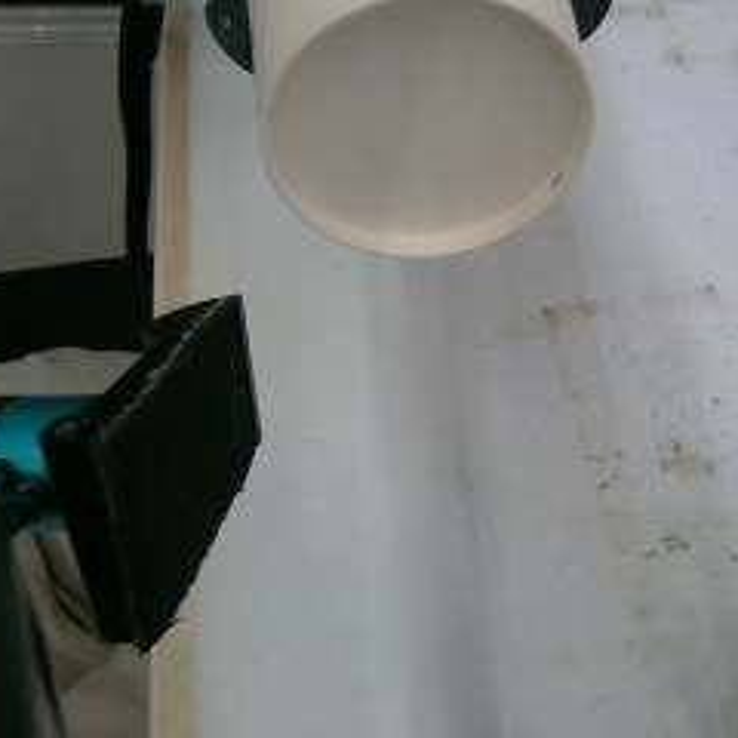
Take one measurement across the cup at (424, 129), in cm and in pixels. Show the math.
Physical size ≈ 5.2 cm
Endpoints: (259, 129), (591, 129)
Apparent size = 591 − 259 = 332 px
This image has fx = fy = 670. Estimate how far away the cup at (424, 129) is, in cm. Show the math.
Depth = focal length × physical size / apparent size = 670 × 5.2 / 332 = 10.5 cm
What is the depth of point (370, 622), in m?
0.215
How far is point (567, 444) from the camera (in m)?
0.246
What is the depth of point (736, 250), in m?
0.290
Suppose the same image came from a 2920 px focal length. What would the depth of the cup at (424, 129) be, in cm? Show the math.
Depth = focal length × physical size / apparent size = 2920 × 5.2 / 332 = 45.7 cm
